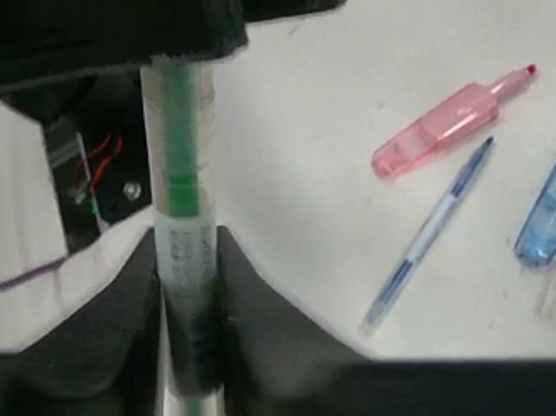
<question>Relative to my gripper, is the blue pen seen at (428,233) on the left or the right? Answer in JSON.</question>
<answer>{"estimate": "right"}</answer>
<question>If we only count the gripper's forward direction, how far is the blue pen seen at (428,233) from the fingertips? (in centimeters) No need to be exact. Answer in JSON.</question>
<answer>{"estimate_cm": 13}</answer>
